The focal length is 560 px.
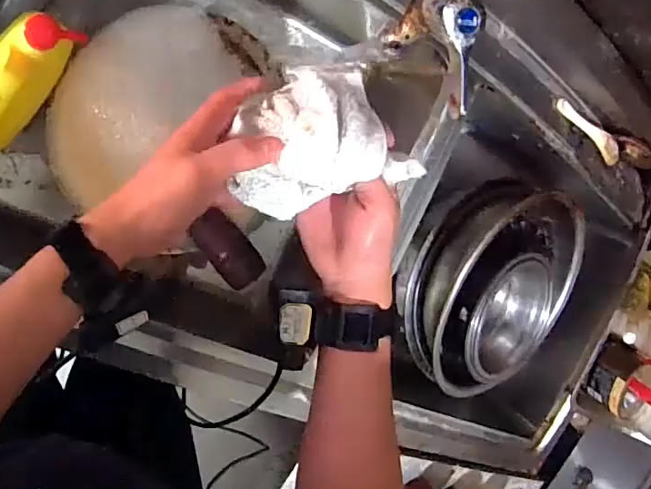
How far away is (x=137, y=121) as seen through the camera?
20.39 inches

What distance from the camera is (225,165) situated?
33.7 centimetres

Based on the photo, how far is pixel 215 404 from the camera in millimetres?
699

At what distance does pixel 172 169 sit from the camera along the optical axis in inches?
13.29

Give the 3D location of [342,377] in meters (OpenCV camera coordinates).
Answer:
(0.015, 0.102, 0.427)

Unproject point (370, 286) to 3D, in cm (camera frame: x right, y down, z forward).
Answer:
(3.5, 3.1, 42.7)

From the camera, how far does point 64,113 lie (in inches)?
19.70

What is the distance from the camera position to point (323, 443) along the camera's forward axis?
0.42m

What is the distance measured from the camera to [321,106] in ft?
1.18

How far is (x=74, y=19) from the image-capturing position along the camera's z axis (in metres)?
0.61

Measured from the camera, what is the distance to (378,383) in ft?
1.40

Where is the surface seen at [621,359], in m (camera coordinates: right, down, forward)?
(0.502, 0.173, 0.817)
